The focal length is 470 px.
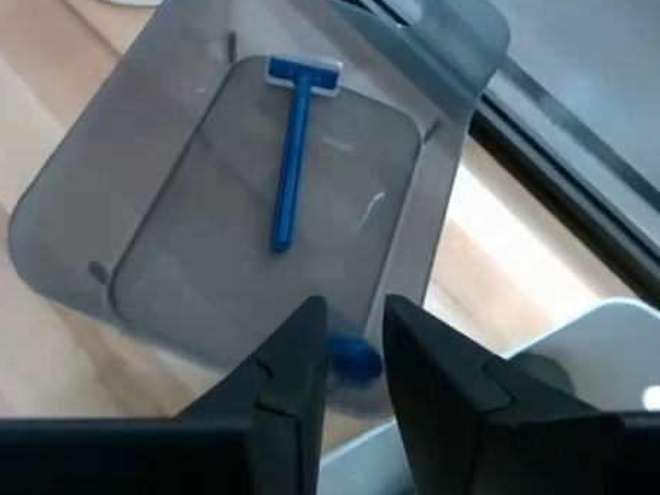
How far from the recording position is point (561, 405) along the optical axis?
0.200ft

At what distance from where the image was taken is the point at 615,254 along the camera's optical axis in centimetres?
27.3

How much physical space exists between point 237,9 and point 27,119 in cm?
12.3

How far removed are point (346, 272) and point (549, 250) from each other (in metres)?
0.122

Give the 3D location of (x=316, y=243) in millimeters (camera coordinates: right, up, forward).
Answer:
(-7, 2, 243)

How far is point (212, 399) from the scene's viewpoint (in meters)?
0.062

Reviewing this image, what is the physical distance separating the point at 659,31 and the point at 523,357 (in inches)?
82.28

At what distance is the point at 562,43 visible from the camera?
5.301 ft

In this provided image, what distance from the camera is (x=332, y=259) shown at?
9.52 inches

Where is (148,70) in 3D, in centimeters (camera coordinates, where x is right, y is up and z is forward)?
(-7.4, 7.2, 19.0)

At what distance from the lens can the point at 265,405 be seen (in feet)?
0.197

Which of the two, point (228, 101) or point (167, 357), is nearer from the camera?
point (167, 357)

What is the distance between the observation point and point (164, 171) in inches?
9.45

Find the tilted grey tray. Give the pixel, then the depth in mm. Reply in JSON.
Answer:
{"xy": [250, 200], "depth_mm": 244}

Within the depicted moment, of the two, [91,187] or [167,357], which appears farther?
[167,357]

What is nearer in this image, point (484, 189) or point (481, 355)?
point (481, 355)

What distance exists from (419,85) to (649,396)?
0.186m

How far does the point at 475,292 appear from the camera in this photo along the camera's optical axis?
0.254m
